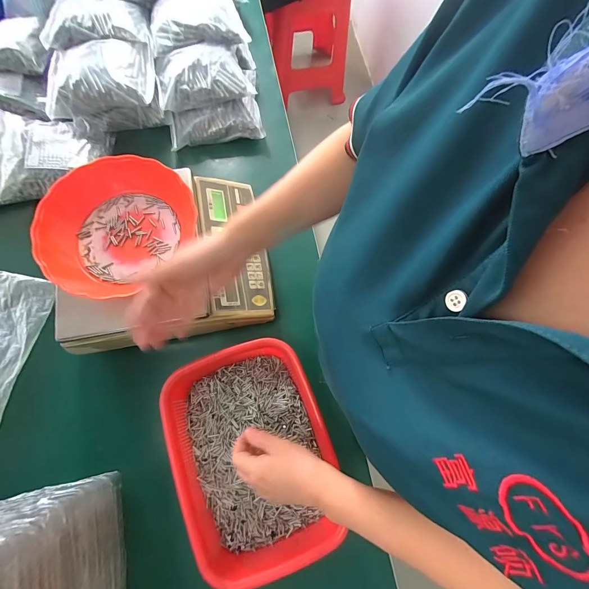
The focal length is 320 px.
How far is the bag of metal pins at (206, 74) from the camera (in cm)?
60.5
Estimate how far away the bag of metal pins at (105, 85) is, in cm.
60.2
